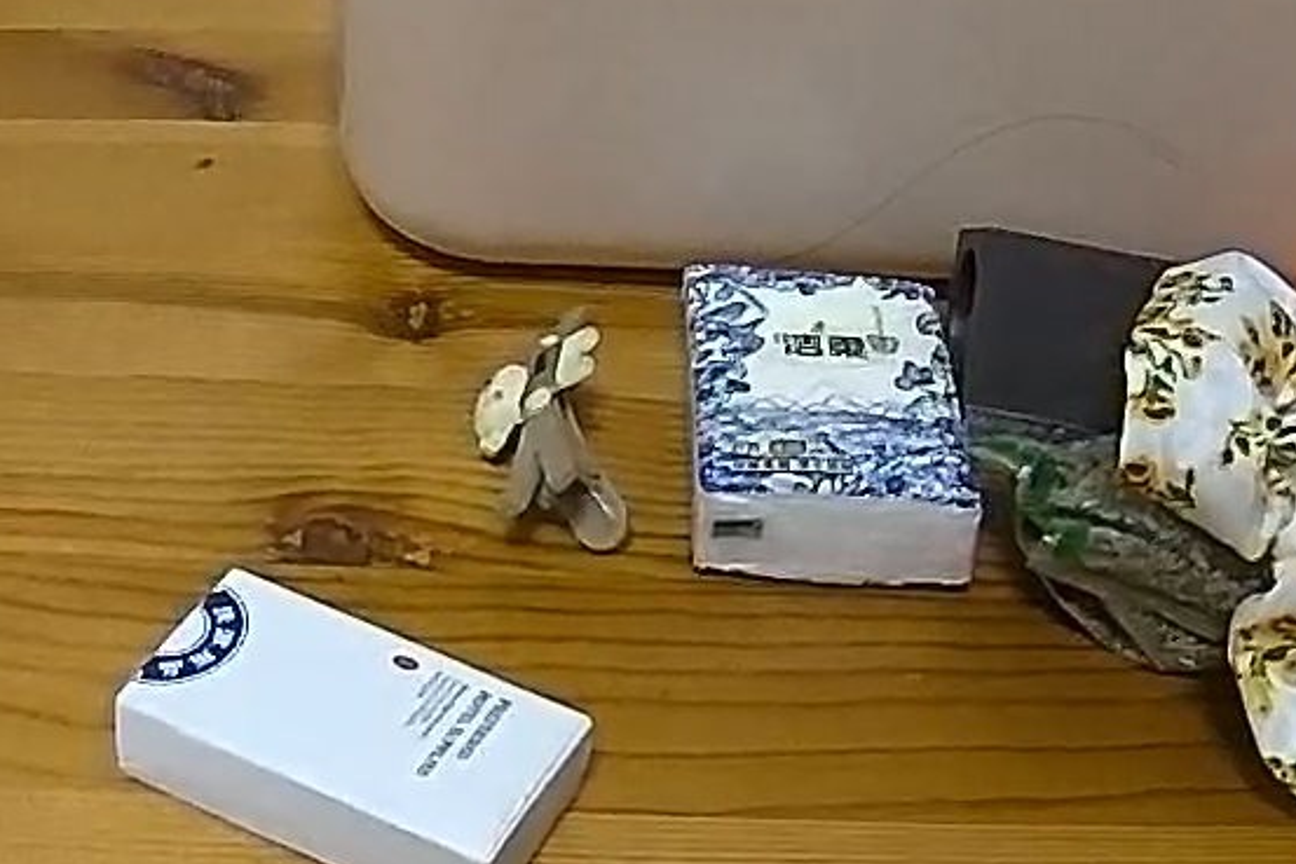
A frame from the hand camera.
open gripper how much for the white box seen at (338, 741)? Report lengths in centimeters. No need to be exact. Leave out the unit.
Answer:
3
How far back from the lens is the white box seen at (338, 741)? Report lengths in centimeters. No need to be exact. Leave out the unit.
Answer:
23
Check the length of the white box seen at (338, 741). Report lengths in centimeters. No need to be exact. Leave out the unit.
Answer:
6
